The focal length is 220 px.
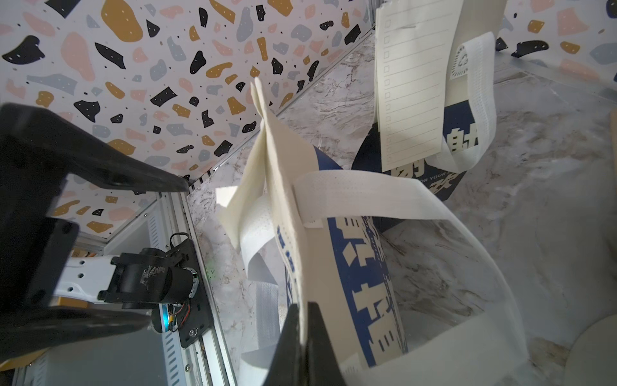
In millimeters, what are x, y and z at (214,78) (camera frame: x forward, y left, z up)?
(532, 222, 260)

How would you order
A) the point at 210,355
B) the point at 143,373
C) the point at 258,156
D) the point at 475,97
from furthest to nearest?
the point at 143,373 → the point at 210,355 → the point at 475,97 → the point at 258,156

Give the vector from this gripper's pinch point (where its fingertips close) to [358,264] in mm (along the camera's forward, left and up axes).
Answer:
(59, -38, 2)

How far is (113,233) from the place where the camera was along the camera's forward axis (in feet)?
2.09

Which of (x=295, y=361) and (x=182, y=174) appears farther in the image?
(x=182, y=174)

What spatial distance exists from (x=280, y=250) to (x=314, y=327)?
4.1 cm

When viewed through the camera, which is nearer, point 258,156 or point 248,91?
point 258,156

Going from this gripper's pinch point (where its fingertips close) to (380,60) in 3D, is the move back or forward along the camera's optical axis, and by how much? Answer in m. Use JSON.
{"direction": "forward", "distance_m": 0.070}

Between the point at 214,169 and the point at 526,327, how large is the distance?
0.67m

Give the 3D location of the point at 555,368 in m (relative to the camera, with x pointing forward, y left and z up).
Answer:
(0.236, -0.276, -0.180)

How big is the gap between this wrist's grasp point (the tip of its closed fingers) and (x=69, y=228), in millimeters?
162

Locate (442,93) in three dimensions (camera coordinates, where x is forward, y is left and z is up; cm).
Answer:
(18.3, -11.8, 7.8)

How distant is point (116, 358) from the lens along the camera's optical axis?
1.472ft

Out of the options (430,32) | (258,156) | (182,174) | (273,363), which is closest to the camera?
(273,363)

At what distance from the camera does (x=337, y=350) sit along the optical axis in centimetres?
11.2

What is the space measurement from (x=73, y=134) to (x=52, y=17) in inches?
17.46

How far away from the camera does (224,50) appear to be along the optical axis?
505 mm

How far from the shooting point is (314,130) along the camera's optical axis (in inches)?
20.21

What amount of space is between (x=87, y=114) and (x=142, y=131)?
9.5 cm

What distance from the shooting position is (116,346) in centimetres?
46.1

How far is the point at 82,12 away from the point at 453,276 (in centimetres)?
71.5

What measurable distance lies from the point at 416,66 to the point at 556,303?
0.31m

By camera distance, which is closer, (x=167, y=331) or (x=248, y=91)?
(x=167, y=331)

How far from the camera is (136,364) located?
42.7 centimetres

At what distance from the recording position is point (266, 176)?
130mm

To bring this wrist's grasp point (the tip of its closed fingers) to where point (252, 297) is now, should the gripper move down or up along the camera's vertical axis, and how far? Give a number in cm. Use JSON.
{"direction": "down", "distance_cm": 13.2}

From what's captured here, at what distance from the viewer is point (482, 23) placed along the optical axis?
0.537 feet
